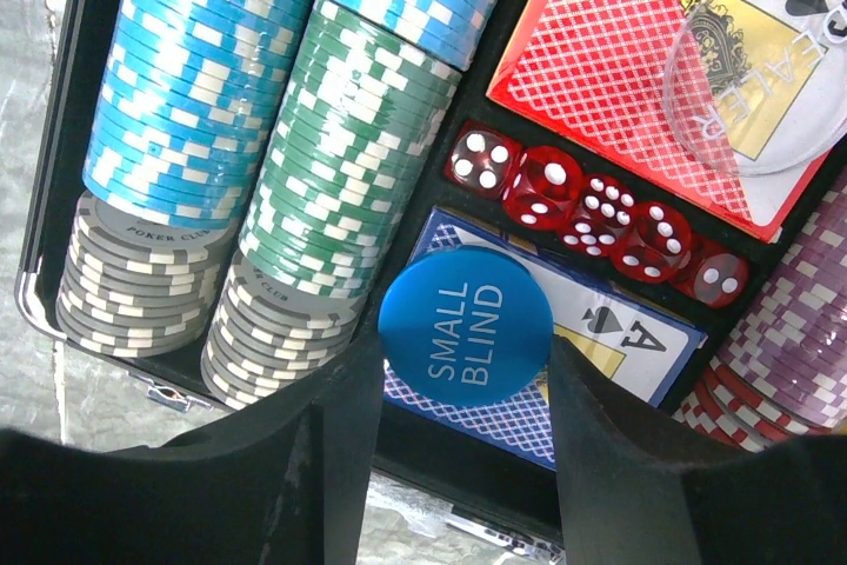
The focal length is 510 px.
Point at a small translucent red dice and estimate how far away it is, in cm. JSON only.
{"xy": [542, 193], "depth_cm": 14.0}
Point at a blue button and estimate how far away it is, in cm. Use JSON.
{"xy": [466, 324], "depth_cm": 14.6}
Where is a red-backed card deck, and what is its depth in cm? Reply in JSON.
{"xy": [577, 79], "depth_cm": 13.4}
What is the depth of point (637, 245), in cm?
14.5
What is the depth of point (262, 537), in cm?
6.2
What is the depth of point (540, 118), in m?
0.137
